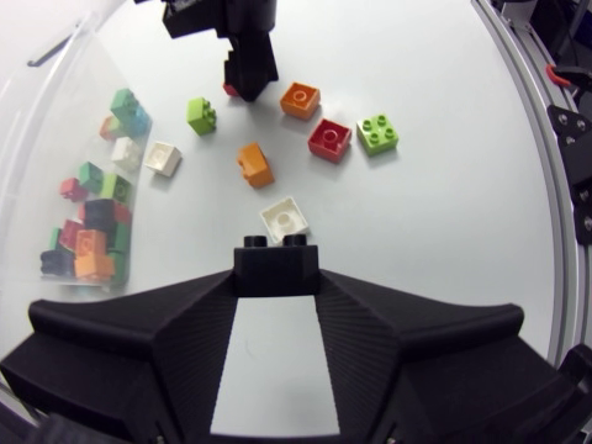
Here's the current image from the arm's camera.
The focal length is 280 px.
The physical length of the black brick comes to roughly 1.2 inches.
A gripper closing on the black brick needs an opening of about 0.7 inches.
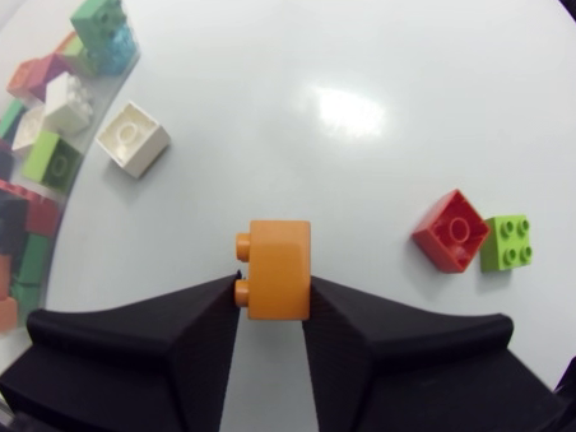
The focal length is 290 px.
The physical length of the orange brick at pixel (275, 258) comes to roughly 1.3 inches.
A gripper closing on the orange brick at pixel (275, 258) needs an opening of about 0.8 inches.
